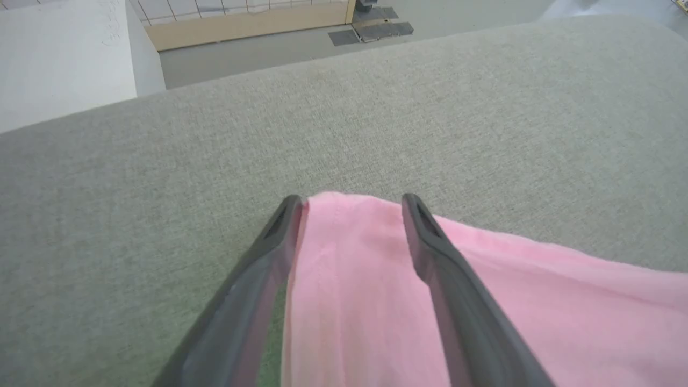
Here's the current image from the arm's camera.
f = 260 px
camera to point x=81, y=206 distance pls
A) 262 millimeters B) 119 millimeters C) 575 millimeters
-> B
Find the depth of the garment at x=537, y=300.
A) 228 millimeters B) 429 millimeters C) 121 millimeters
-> C
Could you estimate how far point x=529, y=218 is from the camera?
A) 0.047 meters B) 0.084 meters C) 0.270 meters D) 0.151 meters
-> D
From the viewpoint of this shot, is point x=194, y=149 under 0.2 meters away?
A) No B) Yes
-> B
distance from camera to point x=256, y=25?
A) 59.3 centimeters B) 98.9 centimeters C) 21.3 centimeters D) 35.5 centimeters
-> A
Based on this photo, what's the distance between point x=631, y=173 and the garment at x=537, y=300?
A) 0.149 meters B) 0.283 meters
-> A
